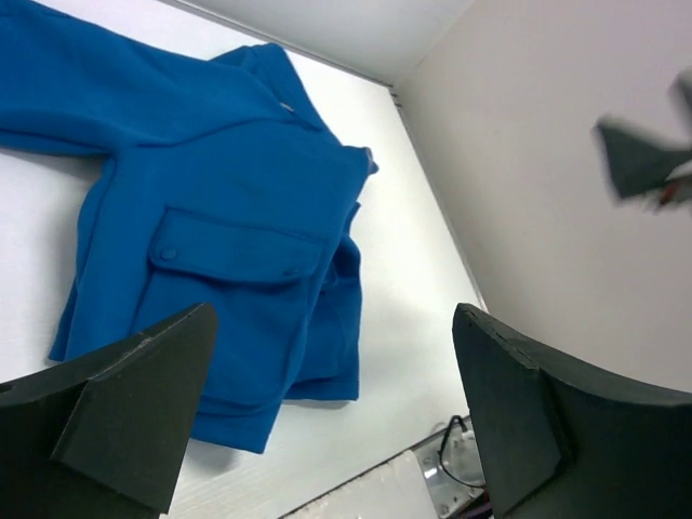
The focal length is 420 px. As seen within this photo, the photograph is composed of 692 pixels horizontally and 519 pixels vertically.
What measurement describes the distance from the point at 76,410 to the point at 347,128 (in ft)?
2.44

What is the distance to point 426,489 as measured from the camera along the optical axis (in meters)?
0.52

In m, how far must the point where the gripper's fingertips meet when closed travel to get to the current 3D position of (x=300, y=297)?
0.29

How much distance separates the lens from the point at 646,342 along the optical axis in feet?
2.25

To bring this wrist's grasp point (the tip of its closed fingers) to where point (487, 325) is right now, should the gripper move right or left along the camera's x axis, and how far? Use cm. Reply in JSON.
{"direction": "right", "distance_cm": 4.3}

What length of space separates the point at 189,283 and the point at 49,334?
12.2cm

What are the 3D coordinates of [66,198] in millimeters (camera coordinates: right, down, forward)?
(-270, -64, 400)

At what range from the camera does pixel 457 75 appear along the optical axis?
0.88 metres

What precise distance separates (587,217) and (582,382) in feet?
2.51

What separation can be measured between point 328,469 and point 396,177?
0.53 metres

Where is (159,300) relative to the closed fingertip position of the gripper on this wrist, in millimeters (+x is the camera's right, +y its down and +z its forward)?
(-173, 16, 248)

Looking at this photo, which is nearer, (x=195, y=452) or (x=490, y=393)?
(x=490, y=393)

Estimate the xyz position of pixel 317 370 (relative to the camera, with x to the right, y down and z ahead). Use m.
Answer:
(-0.036, 0.121, 0.486)

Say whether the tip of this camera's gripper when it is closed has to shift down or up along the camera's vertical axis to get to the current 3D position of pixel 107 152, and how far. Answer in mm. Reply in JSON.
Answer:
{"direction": "up", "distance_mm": 128}

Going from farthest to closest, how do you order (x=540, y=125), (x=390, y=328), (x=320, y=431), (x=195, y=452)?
(x=540, y=125), (x=390, y=328), (x=320, y=431), (x=195, y=452)

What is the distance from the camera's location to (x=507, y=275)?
33.49 inches

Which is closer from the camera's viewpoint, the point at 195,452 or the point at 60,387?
the point at 60,387

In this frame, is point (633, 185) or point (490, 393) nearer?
point (490, 393)

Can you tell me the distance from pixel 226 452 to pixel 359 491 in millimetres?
162

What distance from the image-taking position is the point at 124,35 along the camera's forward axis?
1.752 feet

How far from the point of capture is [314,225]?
472 millimetres

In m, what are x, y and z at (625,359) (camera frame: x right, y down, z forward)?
(0.472, 0.161, 0.713)

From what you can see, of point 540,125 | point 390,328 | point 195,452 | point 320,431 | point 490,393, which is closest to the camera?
point 490,393

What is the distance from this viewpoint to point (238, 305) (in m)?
0.42

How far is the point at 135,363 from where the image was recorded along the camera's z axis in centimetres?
9.4

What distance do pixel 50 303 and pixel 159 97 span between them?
262mm

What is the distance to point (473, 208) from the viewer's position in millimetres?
893
